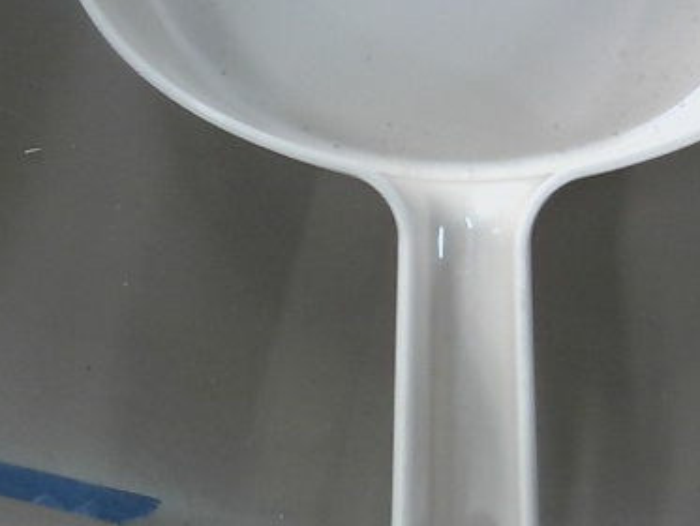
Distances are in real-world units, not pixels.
Q1. How far does pixel (344, 185) sit from pixel (655, 241)?
A1. ~9.3 centimeters

Q2. Tell me how far into the scene pixel (179, 194) sits, measured from the camera.
A2. ~26.5 centimeters

Q3. What's the depth of pixel (344, 185) in this frame?
A3. ~26.0 centimeters

Q4. How long would a straight line from pixel (434, 186) to pixel (192, 423) be?
A4. ~11.8 centimeters

Q5. Which sits closer to the camera, pixel (192, 423) or pixel (434, 186), in this frame?
A5. Pixel (434, 186)

Q6. please estimate depth for pixel (655, 241)
A6. ~24.9 centimeters

